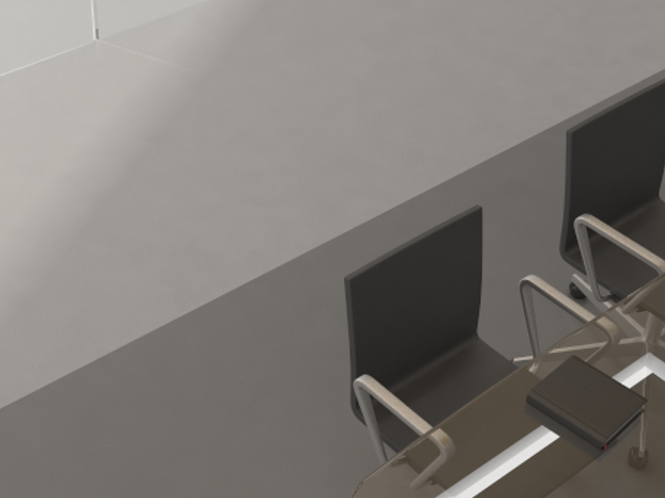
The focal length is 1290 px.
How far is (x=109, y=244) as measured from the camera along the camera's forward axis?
4.10m

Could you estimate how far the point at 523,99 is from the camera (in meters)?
4.87

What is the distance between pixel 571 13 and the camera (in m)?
5.40

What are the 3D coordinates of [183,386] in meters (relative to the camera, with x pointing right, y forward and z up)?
(-0.42, 3.63, -0.39)

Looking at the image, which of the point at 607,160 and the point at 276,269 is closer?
the point at 607,160

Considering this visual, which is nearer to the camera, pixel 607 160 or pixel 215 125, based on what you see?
pixel 607 160

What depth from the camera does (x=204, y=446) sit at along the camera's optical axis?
347 cm

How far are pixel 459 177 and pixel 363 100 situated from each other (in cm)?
57

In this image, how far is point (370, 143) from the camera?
15.1ft

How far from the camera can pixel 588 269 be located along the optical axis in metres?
3.35

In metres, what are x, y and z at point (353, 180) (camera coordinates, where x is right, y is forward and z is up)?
(0.07, 4.43, 0.23)

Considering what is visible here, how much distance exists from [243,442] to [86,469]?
424mm

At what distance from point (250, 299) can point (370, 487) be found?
152 centimetres

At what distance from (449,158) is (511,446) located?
6.92 feet

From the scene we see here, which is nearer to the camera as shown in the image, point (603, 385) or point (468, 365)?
point (603, 385)

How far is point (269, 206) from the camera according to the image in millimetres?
4293

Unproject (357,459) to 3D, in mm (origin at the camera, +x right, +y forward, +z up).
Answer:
(66, 3462, -561)

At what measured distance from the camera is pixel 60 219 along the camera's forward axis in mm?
4182

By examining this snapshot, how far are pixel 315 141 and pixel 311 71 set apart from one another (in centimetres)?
47

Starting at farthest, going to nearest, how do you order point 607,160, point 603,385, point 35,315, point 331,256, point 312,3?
point 312,3 → point 331,256 → point 35,315 → point 607,160 → point 603,385

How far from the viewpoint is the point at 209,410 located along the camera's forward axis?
3567 mm

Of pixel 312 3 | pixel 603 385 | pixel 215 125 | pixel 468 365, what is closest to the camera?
pixel 603 385

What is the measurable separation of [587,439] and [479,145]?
218cm
